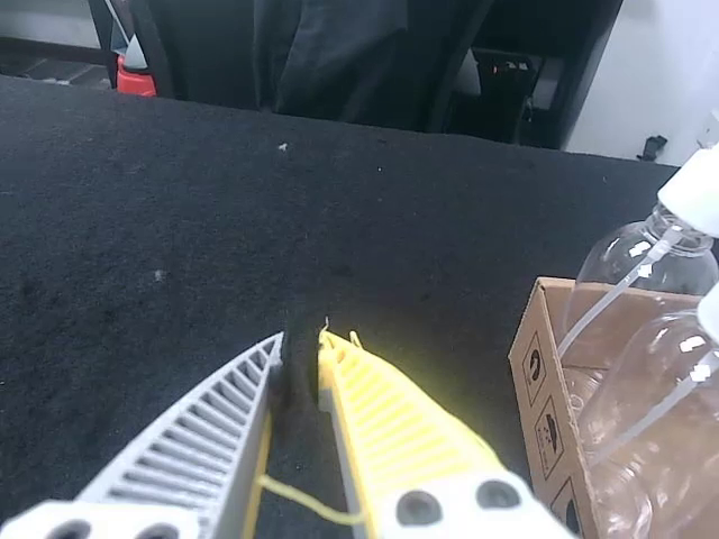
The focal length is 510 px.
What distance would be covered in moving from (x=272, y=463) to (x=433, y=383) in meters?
0.08

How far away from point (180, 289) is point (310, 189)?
0.391 ft

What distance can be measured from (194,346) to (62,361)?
0.192 feet

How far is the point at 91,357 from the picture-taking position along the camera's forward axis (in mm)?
236

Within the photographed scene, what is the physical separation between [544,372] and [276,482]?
0.367 feet

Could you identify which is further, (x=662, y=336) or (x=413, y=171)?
(x=413, y=171)

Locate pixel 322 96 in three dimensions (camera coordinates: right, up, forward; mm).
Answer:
(-26, 189, 577)

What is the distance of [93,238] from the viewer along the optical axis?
299mm

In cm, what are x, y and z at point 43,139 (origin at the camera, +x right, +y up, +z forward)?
(-22.5, 9.2, 38.1)

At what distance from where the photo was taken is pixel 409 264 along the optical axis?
11.60 inches

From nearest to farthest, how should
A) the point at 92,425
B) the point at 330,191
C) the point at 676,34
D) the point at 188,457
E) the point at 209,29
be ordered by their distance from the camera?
1. the point at 188,457
2. the point at 92,425
3. the point at 330,191
4. the point at 209,29
5. the point at 676,34

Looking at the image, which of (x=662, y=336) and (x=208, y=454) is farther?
(x=662, y=336)

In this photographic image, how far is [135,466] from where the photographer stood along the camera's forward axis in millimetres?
82

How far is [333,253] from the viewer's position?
0.30 meters

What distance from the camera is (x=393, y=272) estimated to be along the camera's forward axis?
290 mm

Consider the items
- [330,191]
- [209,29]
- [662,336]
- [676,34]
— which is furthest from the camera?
[676,34]

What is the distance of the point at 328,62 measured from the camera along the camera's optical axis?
0.55 meters

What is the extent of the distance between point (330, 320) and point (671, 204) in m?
0.16

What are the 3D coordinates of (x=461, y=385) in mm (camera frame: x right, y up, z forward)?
(53, -56, 235)

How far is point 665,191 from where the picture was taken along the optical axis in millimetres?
147

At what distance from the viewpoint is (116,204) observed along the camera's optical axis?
32.5 centimetres

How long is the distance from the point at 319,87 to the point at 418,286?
36.2cm

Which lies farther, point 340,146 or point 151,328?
point 340,146
